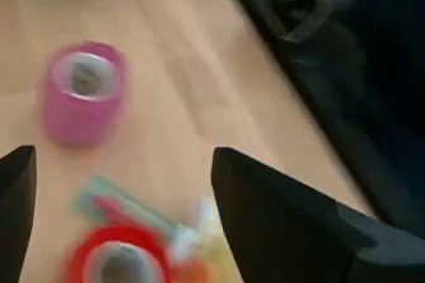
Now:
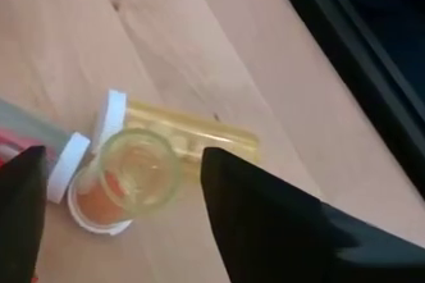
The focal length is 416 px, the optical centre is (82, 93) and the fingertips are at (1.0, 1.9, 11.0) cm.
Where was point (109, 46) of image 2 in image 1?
[194, 161]
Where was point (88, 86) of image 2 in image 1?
[180, 189]
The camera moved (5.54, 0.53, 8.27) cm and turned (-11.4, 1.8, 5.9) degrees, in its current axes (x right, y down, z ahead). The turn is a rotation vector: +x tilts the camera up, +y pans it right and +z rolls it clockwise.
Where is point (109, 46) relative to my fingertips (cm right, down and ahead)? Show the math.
Same point in image 1: (194, 161)
Lens distortion: small
Corrected for the turn = (194, 161) rotated by (11.4, -1.8, -5.9) degrees = (181, 67)
Shift in x = 181 - 109 = 72 px
Pixels from centre = 181 - 82 = 99 px
Depth = (focal length * move right - pixels from centre * move ahead) / shift = (416 * 5.54 - 99 * 8.27) / 72 = (2304.64 - 818.73) / 72 = 1485.91 / 72 = 20.6 cm
Right of the camera = (x - centre x) * depth / focal length = (109 - 82) * 20.6 / 416 = 1.3 cm
Down from the camera = (y - centre y) * depth / focal length = (46 - 93) * 20.6 / 416 = -2.3 cm
From the fingertips = (right, down, depth) - fingertips = (1.3, -2.3, 20.6) - (1.0, 1.9, 11.0) = (0.3, -4.2, 9.6) cm
Would closing now pinch that exact spot? no
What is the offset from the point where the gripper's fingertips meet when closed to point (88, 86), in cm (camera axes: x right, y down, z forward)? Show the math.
Same point in image 1: (180, 189)
Lens distortion: small
Corrected for the turn = (180, 189) rotated by (11.4, -1.8, -5.9) degrees = (169, 95)
Shift in x = 169 - 88 = 81 px
Pixels from centre = 169 - 82 = 87 px
Depth = (focal length * move right - pixels from centre * move ahead) / shift = (416 * 5.54 - 87 * 8.27) / 81 = (2304.64 - 719.49) / 81 = 1585.15 / 81 = 19.6 cm
Right of the camera = (x - centre x) * depth / focal length = (88 - 82) * 19.6 / 416 = 0.3 cm
Down from the camera = (y - centre y) * depth / focal length = (86 - 93) * 19.6 / 416 = -0.3 cm
From the fingertips = (right, down, depth) - fingertips = (0.3, -0.3, 19.6) - (1.0, 1.9, 11.0) = (-0.7, -2.2, 8.6) cm
Would closing now pinch that exact spot? no
